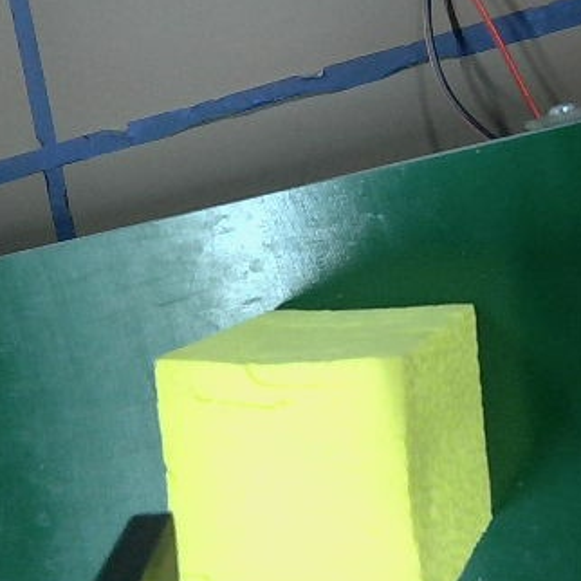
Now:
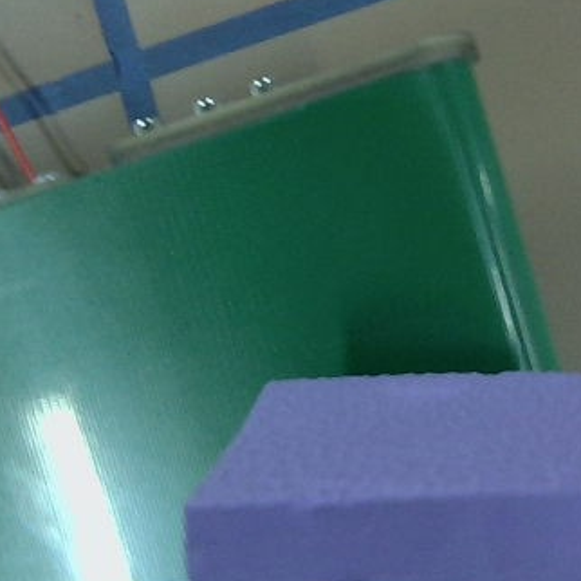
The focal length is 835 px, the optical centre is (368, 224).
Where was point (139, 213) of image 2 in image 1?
out of view
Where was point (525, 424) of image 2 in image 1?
out of view
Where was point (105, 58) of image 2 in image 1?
out of view
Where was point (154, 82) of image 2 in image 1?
out of view
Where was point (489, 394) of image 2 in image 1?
out of view
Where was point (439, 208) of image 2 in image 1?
out of view
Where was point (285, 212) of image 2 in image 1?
out of view
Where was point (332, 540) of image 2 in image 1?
out of view
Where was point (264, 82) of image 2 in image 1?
out of view
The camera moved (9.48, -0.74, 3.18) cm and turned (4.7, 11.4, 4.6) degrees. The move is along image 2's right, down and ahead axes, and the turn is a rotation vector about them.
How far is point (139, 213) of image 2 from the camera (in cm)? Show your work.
In image 1: out of view, so can't triangulate
Estimated depth ~ 18.5 cm
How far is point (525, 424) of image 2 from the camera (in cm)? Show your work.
In image 1: out of view, so can't triangulate
Estimated depth ~ 13.5 cm
